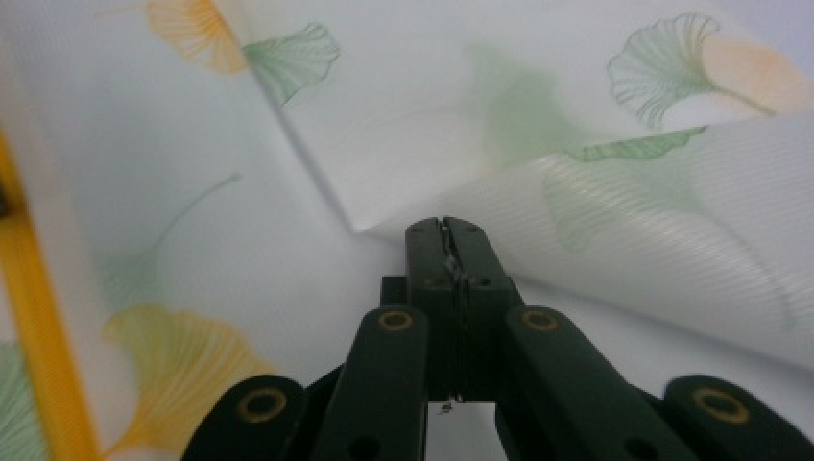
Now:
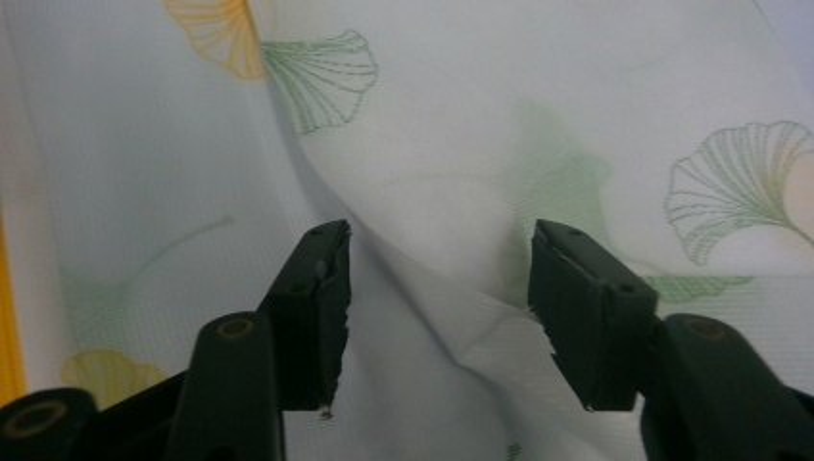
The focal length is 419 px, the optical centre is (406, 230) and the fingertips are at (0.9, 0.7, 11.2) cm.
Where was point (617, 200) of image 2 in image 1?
[569, 98]
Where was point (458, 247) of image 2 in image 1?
[442, 164]
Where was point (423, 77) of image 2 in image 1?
[379, 45]
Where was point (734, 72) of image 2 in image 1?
out of view
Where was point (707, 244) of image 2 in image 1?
[658, 114]
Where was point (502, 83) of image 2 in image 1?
[446, 35]
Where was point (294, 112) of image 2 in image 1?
[275, 89]
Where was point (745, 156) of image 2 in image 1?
[663, 46]
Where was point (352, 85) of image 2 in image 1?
[320, 61]
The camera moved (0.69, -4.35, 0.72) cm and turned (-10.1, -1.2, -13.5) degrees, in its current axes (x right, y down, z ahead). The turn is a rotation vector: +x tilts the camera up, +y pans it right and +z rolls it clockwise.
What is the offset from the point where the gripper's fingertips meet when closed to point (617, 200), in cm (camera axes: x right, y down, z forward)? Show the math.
Same point in image 1: (569, 98)
Lens distortion: small
With the camera's turn undone = (569, 98) rotated by (10.1, 1.2, 13.5) degrees = (628, 58)
Parallax in y = 58 - 200 = -142 px
Pixels from centre = 58 - 230 = -172 px
Depth = (focal length * move down - pixels from centre * move ahead) / parallax = (419 * (-4.35) - (-172) * 0.72) / (-142) = (-1822.65 - (-123.84)) / (-142) = -1698.81 / (-142) = 12.0 cm
Right of the camera = (x - centre x) * depth / focal length = (617 - 406) * 12.0 / 419 = 6.0 cm
Down from the camera = (y - centre y) * depth / focal length = (200 - 230) * 12.0 / 419 = -0.9 cm
From the fingertips = (right, down, depth) - fingertips = (6.0, -0.9, 12.0) - (0.9, 0.7, 11.2) = (5.1, -1.6, 0.8) cm
Between the fingers? no
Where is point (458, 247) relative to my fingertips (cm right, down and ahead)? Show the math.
Same point in image 1: (442, 164)
Lens distortion: small
With the camera's turn undone = (442, 164) rotated by (10.1, 1.2, 13.5) degrees = (477, 98)
Parallax in y = 98 - 247 = -149 px
Pixels from centre = 98 - 230 = -132 px
Depth = (focal length * move down - pixels from centre * move ahead) / parallax = (419 * (-4.35) - (-132) * 0.72) / (-149) = (-1822.65 - (-95.04)) / (-149) = -1727.61 / (-149) = 11.6 cm
Right of the camera = (x - centre x) * depth / focal length = (458 - 406) * 11.6 / 419 = 1.4 cm
Down from the camera = (y - centre y) * depth / focal length = (247 - 230) * 11.6 / 419 = 0.5 cm
From the fingertips = (right, down, depth) - fingertips = (1.4, 0.5, 11.6) - (0.9, 0.7, 11.2) = (0.5, -0.2, 0.4) cm
Between the fingers? yes
